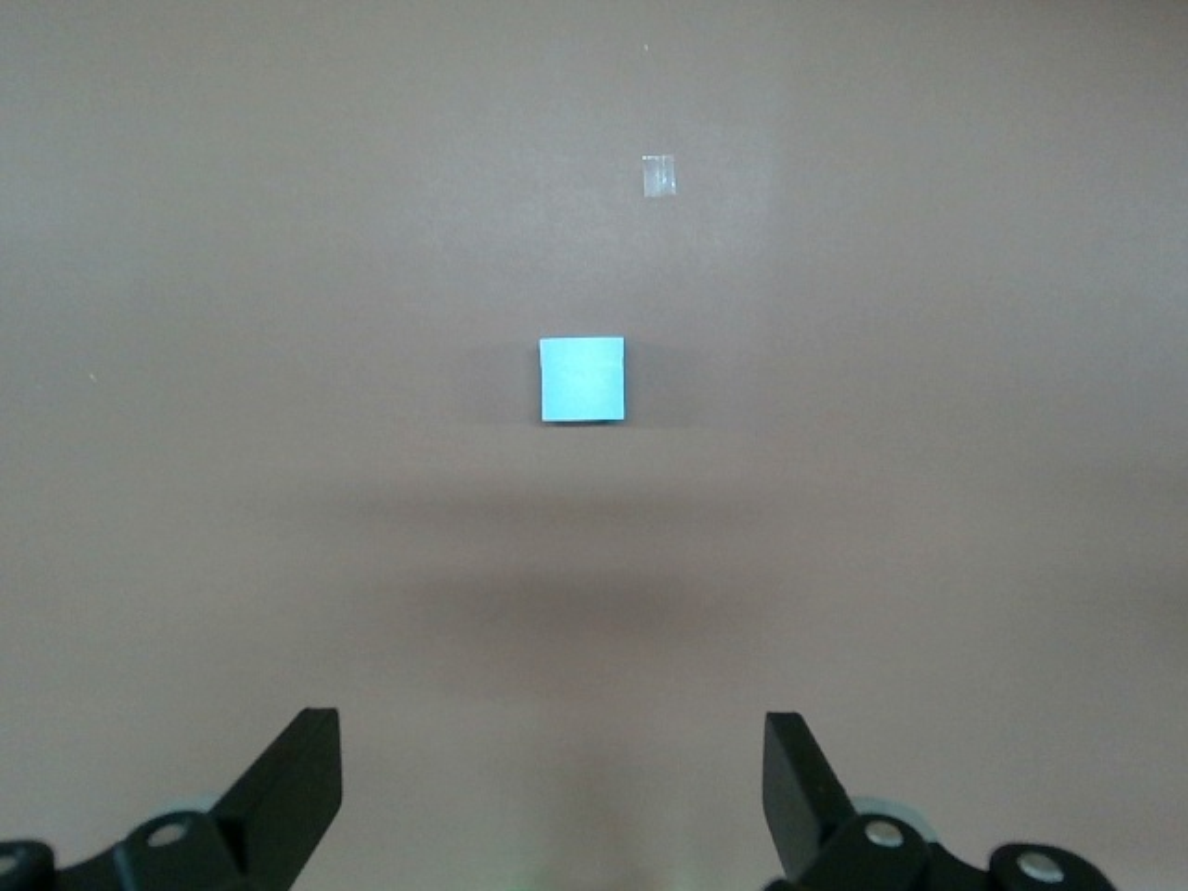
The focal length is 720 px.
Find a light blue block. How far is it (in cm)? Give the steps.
Location: (580, 366)
Edge pixels: (582, 339), (584, 420)
Size in the image = sqrt((584 - 582)^2 + (420 - 339)^2) = 81 px
Real size ≈ 6.1 cm
Distance = focal length * real size / size in the image = 720 * 6.1 / 81 = 54.2 cm
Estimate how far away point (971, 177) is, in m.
0.565
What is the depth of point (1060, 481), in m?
0.610
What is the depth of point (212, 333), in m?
0.572
